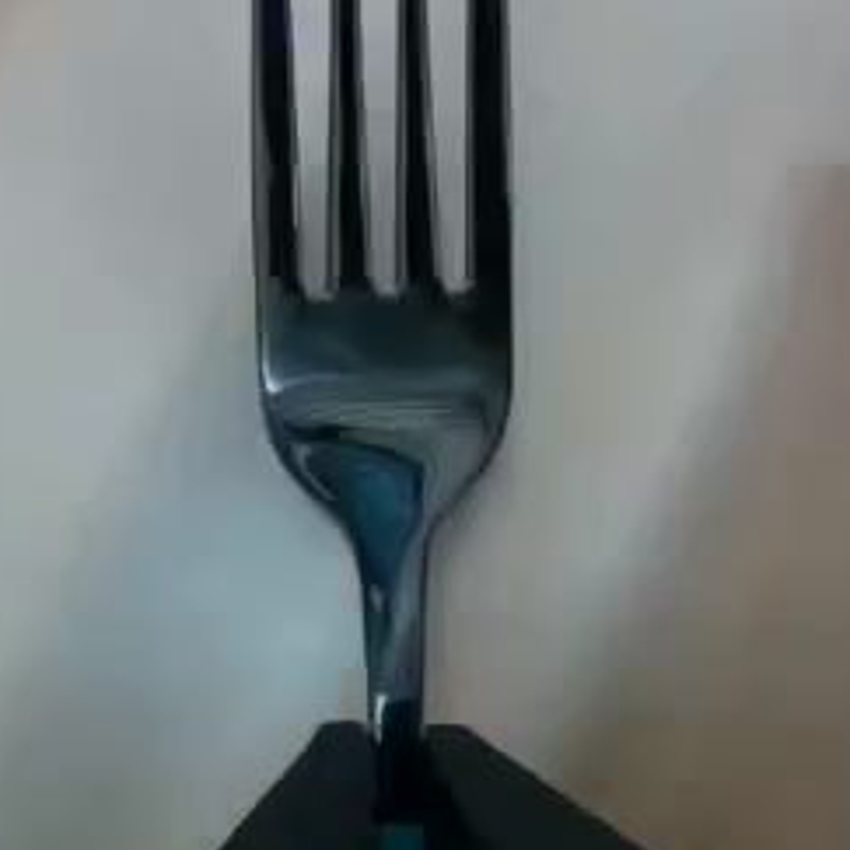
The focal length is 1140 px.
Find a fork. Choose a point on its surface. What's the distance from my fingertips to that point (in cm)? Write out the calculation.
Where the fingertips would meet: pixel (399, 780), depth ≈ 11.0 cm
Fork: pixel (379, 344), depth ≈ 11.9 cm
Forward = object depth - fingertip depth = 11.9 - 11.0 = 0.9 cm
Right of the fingertips ≈ -0.1 cm
Down from the fingertips ≈ -4.4 cm
Total distance = √(forward² + right² + down²) = √(0.9² + (-0.1)² + (-4.4)²) = 4.5 cm
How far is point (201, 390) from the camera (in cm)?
12.5
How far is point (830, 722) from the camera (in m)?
0.113
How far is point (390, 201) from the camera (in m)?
0.124
